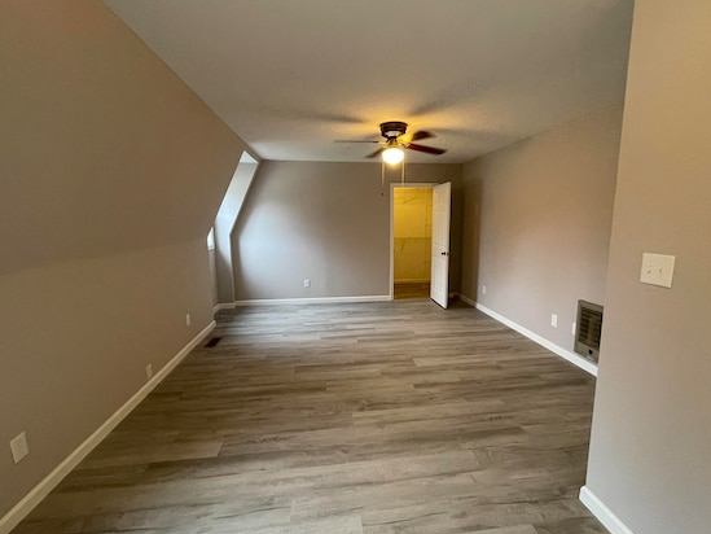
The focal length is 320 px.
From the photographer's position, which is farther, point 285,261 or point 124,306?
point 285,261

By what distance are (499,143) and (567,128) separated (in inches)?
37.9

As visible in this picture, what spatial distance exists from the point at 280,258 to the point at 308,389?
3.02m

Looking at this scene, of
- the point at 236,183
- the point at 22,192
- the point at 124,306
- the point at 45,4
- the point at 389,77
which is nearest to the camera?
the point at 45,4

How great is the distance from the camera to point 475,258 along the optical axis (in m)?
5.09

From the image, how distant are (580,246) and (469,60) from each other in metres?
2.09

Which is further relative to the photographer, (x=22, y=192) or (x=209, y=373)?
(x=209, y=373)

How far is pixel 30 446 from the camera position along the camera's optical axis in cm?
167

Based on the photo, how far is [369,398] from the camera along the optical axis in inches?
101

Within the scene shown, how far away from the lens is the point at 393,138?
9.85 feet

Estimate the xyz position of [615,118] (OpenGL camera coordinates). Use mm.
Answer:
(2117, 1201, -2513)

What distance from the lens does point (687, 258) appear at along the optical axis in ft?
3.54

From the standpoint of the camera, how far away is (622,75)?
2.02 meters

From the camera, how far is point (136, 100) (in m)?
1.89

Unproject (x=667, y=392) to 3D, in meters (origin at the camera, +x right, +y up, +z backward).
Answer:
(1.18, -0.47, -1.16)

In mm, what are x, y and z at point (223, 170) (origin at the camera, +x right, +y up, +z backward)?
(-1385, 1024, -3534)

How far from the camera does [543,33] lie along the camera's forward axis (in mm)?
1595

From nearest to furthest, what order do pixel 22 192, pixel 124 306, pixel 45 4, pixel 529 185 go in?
pixel 45 4
pixel 22 192
pixel 124 306
pixel 529 185

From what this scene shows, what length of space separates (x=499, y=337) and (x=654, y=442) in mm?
2658

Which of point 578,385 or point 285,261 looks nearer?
point 578,385

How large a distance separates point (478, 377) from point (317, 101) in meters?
2.67

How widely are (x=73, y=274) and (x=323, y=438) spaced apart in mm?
1791

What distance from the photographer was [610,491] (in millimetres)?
1422
